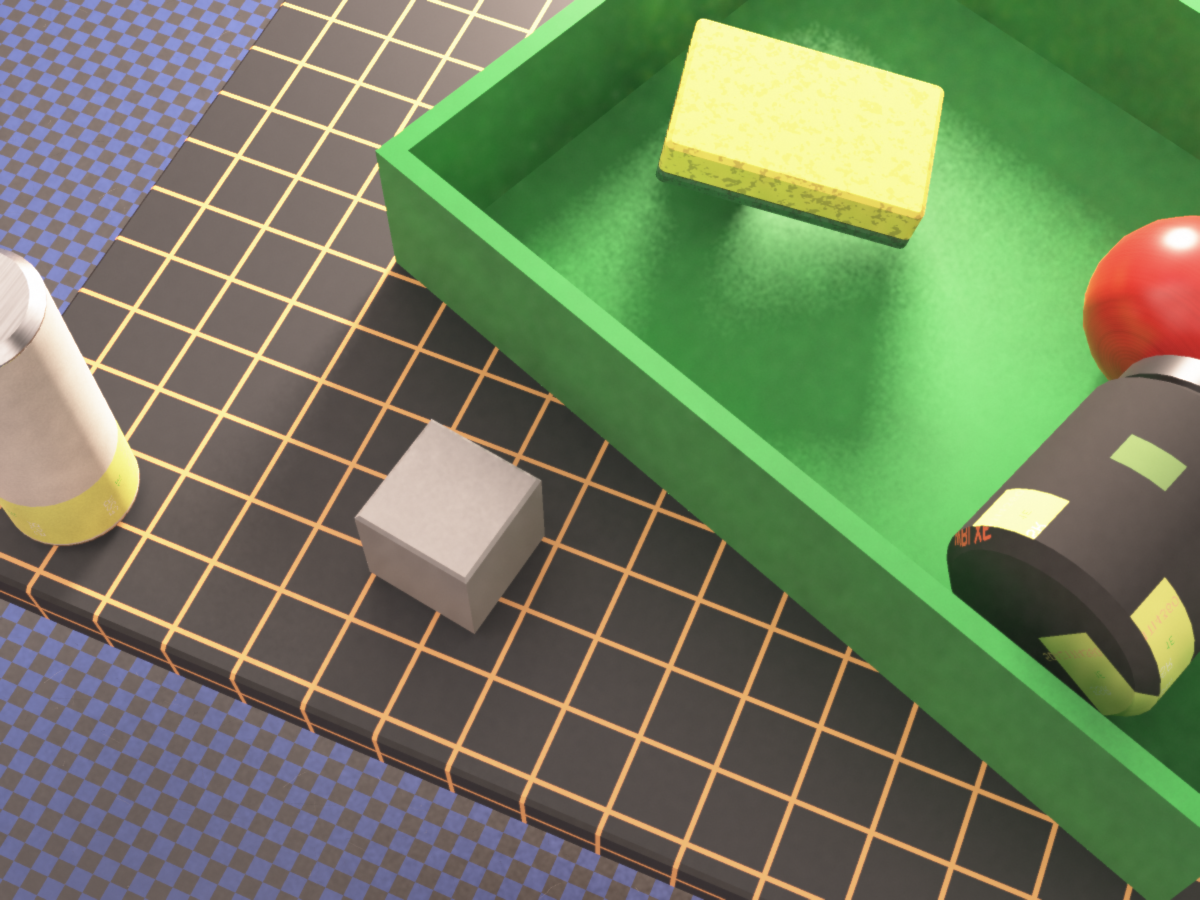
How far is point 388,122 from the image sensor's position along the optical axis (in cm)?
73.9

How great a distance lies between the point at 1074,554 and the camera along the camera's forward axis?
0.533 m

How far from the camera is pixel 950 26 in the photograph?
30.13 inches

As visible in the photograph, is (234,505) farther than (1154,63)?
No

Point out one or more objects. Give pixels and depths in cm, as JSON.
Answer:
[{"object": "sponge", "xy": [802, 134], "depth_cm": 65.7}]

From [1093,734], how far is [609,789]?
17.3 centimetres

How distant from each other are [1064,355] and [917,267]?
73mm

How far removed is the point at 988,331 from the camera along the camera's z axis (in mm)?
682

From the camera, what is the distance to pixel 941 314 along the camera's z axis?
686 mm

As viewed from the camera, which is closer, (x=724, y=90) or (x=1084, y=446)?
(x=1084, y=446)

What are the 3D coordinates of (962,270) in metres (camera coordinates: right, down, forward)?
(0.157, -0.078, 0.697)

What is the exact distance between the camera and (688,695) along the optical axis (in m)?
0.606

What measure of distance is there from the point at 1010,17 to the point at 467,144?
274 mm

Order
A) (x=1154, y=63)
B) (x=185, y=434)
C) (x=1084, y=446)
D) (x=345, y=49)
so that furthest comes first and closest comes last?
1. (x=345, y=49)
2. (x=1154, y=63)
3. (x=185, y=434)
4. (x=1084, y=446)

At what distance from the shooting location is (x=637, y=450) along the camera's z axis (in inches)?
25.25

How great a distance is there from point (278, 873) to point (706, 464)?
0.748m

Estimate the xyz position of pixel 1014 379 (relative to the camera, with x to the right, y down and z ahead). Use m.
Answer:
(0.173, -0.029, 0.670)

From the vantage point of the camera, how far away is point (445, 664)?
2.006ft
